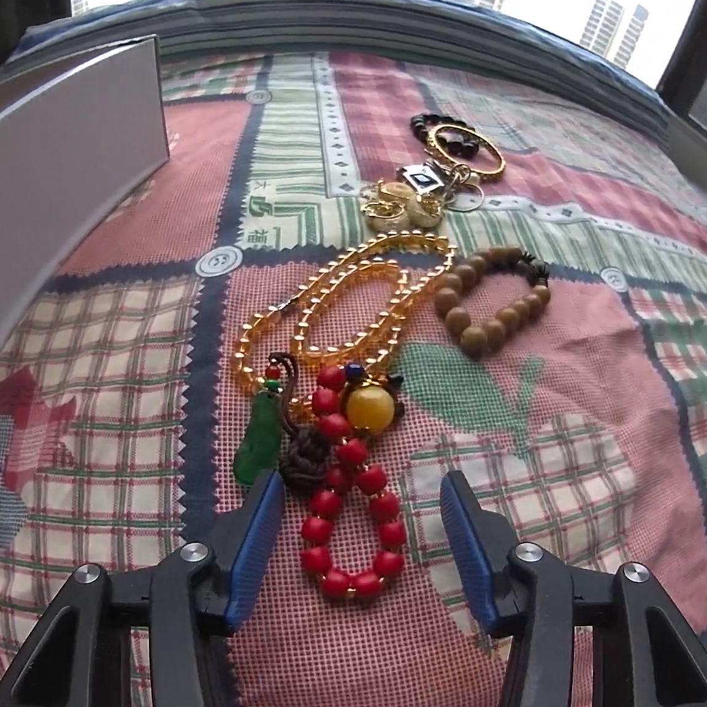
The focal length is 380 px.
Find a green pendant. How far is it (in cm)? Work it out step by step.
Location: (259, 448)
Edges: (247, 485), (276, 395)
Apparent size = sqrt((276 - 247)**2 + (485 - 395)**2) = 95 px
Real size ~ 3.3 cm
Distance from the camera = focal length * real size / apparent size = 380 * 3.3 / 95 = 13.2 cm
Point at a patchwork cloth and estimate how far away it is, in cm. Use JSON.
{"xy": [651, 423], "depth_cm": 15.7}
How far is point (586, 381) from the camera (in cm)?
16.5
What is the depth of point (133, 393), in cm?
13.0
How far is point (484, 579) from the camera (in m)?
0.07
